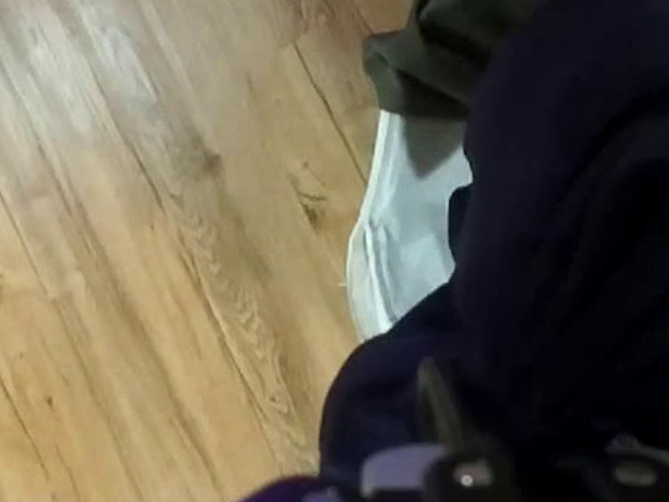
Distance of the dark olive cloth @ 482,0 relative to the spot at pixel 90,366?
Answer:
3.6 feet
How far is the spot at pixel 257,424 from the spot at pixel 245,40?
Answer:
1.7 feet
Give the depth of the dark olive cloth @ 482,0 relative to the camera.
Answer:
1.9 feet
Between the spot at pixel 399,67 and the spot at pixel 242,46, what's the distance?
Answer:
2.9 feet
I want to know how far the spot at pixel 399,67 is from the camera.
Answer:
1.9 feet
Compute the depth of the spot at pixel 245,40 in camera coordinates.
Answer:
4.7 feet
